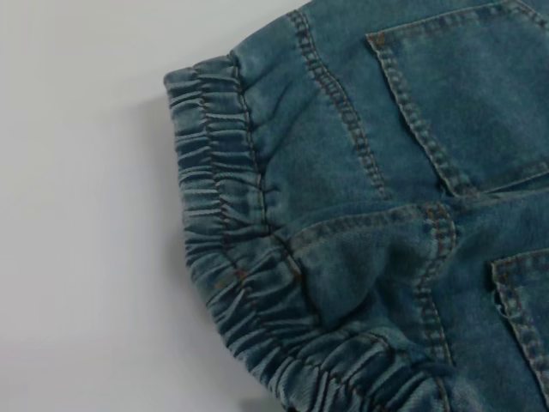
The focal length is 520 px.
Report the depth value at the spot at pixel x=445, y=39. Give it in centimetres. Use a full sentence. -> Seen from the camera, the spot at pixel x=445, y=39 lies at a depth of 31.7 cm.
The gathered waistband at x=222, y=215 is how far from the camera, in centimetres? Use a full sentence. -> The range from the camera to the gathered waistband at x=222, y=215 is 26.4 cm.
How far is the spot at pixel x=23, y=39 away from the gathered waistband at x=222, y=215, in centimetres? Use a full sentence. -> Measured point to point, the spot at pixel x=23, y=39 and the gathered waistband at x=222, y=215 are 17.5 cm apart.
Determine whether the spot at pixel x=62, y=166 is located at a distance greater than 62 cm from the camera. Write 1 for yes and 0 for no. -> 0
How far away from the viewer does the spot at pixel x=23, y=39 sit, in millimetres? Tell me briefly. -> The depth of the spot at pixel x=23, y=39 is 322 mm.
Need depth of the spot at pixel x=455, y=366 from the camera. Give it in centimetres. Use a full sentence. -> Seen from the camera, the spot at pixel x=455, y=366 lies at a depth of 24.1 cm.
